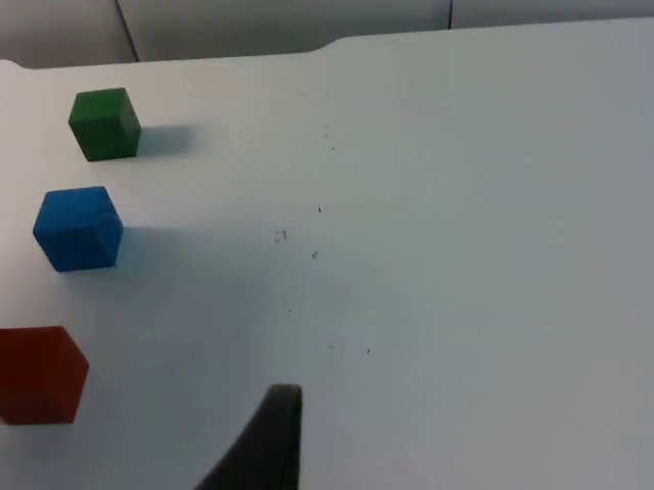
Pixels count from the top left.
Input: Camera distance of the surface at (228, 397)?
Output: 44.7 centimetres or so.
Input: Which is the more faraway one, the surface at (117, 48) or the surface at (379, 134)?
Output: That's the surface at (117, 48).
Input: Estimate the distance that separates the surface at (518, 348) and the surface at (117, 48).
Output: I'd say 65.3 centimetres.
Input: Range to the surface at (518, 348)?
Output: Somewhere near 45.2 centimetres.
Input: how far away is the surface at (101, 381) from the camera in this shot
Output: Depth: 46.6 centimetres.
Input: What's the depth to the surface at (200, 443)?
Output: Roughly 42.6 centimetres from the viewpoint.
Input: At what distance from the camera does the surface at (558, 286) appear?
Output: Somewhere near 48.5 centimetres.
